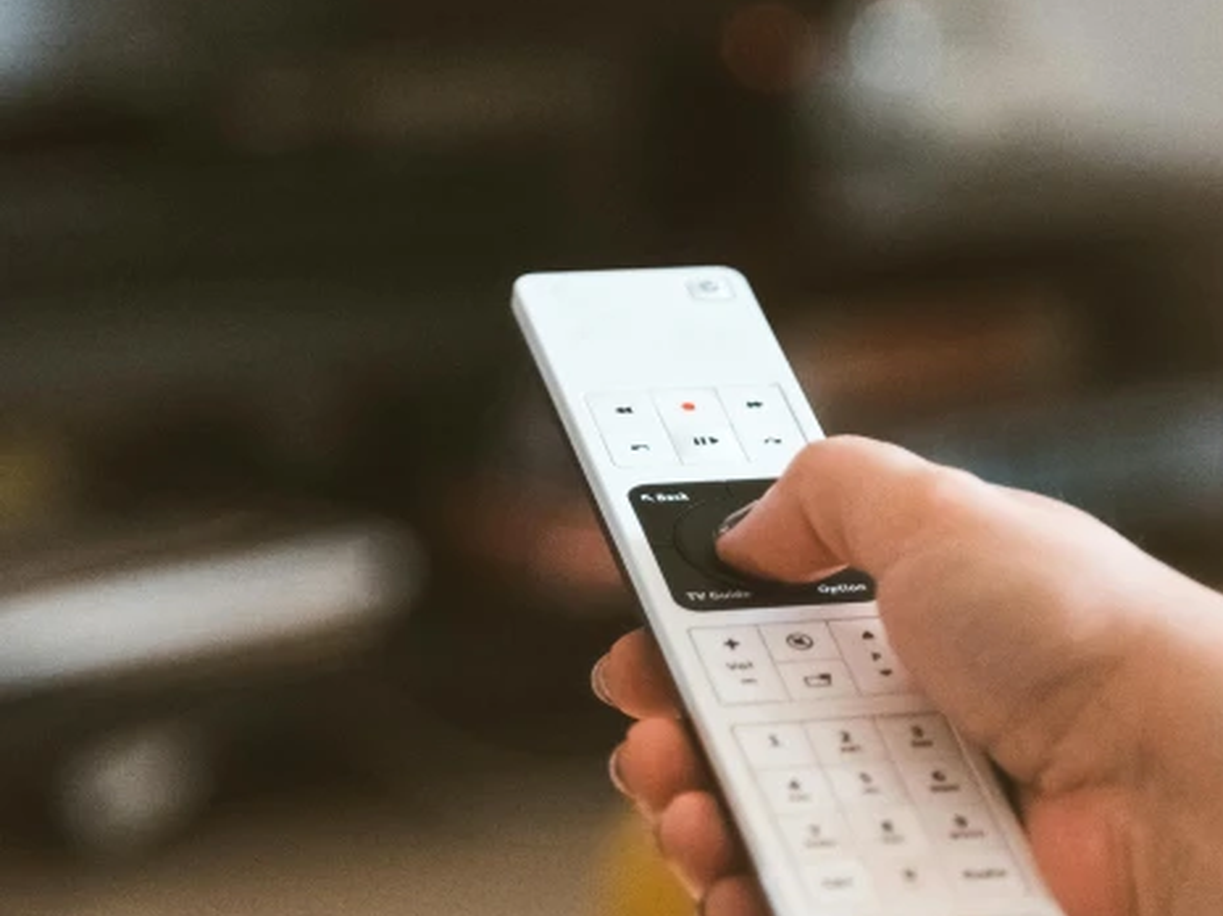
How far from the white remote control at pixel (800, 677) is the black button panel at pixel (700, 564)? Give it in mm. Digits only. 29
Is the gap between the camera and the black button panel smaller than 1300 millimetres? Return a boolean. True
Camera distance of the white remote control at pixel (800, 677)? Give it in mm. Digits only. 601
How far into the scene is pixel (977, 585), counting from the camera? Give it in mm. Digits only. 608
Depth reading at pixel (937, 546)? Give it in mm. Digits only. 607
Under 380 millimetres from the camera, pixel (900, 538)? Return a boolean. False
